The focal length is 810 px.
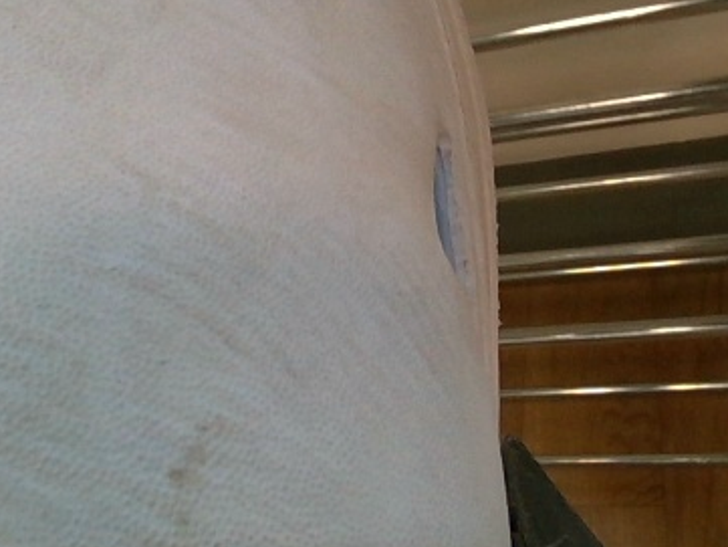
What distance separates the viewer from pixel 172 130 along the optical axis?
66 millimetres

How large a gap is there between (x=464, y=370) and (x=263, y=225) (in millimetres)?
25

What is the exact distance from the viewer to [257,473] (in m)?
0.061

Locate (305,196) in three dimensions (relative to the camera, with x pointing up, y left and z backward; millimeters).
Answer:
(6, 5, -67)

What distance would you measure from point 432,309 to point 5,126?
3.8 cm

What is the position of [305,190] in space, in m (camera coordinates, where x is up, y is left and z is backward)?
(0.007, 0.005, -0.068)

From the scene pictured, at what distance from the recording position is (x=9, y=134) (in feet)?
0.208

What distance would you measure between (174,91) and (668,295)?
0.611m

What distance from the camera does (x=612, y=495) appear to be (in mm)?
552

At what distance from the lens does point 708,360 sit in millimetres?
591

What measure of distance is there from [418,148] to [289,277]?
0.024 m

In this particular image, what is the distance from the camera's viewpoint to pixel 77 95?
6.6 centimetres

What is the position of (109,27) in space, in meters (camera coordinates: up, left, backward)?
(0.021, 0.021, -0.069)

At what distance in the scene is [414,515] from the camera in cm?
6.6

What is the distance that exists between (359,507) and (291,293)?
1.8 centimetres

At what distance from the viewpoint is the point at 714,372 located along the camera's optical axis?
0.585 metres

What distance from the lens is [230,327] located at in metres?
0.062

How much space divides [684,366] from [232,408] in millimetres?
592
